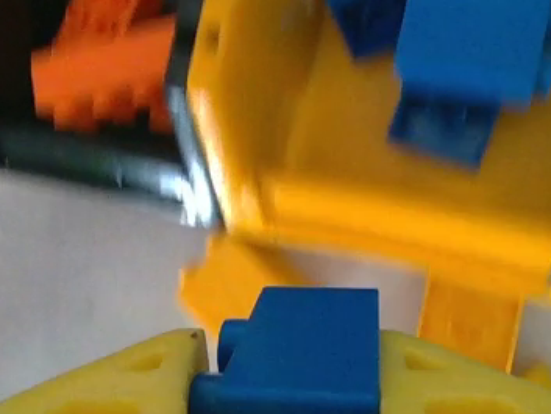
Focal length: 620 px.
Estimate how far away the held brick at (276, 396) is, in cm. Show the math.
True size ≈ 2.2 cm
Edges: (191, 396), (380, 396)
Apparent size = 380 - 191 = 189 px
Distance = focal length * true size / apparent size = 620 * 2.2 / 189 = 7.2 cm
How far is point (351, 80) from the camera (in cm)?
23.6
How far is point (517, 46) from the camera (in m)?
0.165
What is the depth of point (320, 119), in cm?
23.7
